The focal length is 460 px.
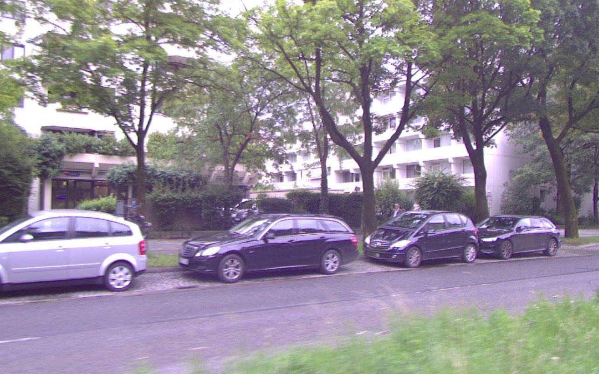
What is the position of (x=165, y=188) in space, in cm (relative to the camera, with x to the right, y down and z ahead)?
(-595, 6, 1980)

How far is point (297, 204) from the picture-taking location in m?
26.6

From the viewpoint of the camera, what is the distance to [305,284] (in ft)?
30.9

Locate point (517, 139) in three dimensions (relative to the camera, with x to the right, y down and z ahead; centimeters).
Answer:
(1838, -385, 4107)

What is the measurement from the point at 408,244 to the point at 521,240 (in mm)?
5662

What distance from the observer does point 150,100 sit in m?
12.9

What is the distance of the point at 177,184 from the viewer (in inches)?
796

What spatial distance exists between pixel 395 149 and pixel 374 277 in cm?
4065

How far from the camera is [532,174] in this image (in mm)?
38573

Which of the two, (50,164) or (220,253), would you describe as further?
(50,164)

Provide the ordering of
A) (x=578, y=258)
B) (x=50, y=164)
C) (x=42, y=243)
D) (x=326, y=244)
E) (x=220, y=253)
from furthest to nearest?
(x=50, y=164), (x=578, y=258), (x=326, y=244), (x=220, y=253), (x=42, y=243)

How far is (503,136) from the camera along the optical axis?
43.0 meters

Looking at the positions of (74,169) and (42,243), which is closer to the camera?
(42,243)

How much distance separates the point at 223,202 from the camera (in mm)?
21079

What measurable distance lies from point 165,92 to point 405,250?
26.8 feet

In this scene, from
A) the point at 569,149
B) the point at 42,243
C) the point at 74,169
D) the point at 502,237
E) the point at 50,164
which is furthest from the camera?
the point at 569,149

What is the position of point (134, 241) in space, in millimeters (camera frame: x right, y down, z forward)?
(-3388, 1064, 9073)

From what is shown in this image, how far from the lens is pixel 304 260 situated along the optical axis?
37.3ft

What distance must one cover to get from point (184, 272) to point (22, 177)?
11.6 m

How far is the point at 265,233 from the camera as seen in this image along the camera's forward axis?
34.9 ft

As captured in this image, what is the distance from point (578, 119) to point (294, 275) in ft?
75.1

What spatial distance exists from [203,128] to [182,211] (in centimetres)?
500

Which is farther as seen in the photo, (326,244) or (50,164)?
(50,164)
